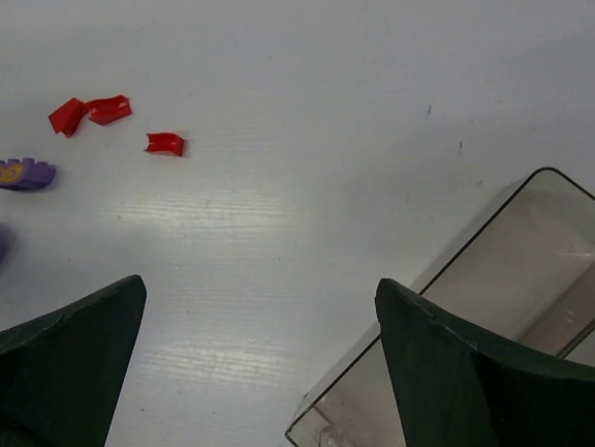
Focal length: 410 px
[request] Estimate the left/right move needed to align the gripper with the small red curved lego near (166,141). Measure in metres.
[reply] Left: 0.087 metres
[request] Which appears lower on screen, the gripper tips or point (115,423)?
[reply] Point (115,423)
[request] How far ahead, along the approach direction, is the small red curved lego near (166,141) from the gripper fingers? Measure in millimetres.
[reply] 203 millimetres
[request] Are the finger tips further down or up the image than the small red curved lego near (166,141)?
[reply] Down
